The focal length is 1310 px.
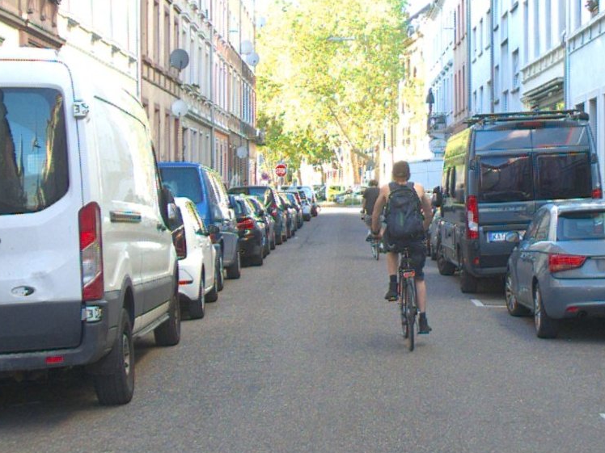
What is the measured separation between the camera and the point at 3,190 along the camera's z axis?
886cm

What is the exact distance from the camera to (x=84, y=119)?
900cm

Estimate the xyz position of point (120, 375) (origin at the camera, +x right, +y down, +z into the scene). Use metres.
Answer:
(-1.31, 1.03, 9.62)

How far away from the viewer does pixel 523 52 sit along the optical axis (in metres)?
41.6

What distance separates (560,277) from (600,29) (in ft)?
54.9

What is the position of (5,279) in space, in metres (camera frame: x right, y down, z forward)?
(-1.97, 0.33, 8.85)

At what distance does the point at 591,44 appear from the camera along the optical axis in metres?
30.2

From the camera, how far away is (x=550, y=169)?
1876 centimetres

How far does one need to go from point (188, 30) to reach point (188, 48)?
0.66 m

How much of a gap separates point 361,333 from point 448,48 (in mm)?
59879

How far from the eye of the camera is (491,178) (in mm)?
18781

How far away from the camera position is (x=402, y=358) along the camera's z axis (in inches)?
474

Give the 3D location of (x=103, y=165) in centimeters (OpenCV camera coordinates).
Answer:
(-139, -41, 922)

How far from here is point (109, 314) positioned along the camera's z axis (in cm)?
894

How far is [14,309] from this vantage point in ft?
29.0

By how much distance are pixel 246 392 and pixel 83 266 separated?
1.90 meters
